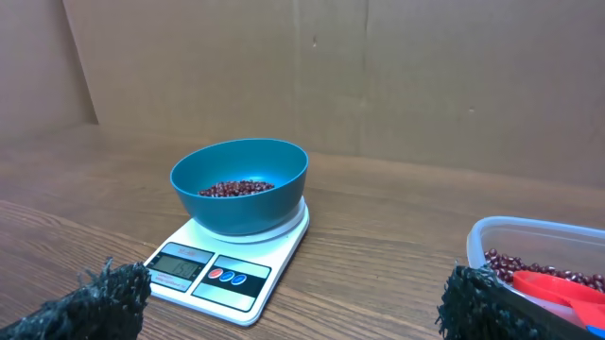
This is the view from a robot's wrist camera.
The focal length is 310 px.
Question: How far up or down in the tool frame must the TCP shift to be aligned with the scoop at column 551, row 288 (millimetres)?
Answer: For the arm to point straight at the scoop at column 551, row 288, its up/down shift in the end effector's frame is 111 mm down.

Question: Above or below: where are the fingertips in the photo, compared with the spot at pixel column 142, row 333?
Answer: The fingertips appear above the spot at pixel column 142, row 333 in the photo.

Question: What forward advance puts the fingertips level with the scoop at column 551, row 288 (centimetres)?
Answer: Approx. 10.5 cm.

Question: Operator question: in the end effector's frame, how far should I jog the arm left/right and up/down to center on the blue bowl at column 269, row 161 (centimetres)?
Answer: Shift 4.7 cm to the left and 10.7 cm down.

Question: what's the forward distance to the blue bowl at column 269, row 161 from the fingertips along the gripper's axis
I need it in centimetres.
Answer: Estimated 34.4 cm.

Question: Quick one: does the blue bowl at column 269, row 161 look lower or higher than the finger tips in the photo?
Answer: The blue bowl at column 269, row 161 is higher in the photo.

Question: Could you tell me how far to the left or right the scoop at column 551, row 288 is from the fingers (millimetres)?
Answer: My estimate is 194 mm to the right.

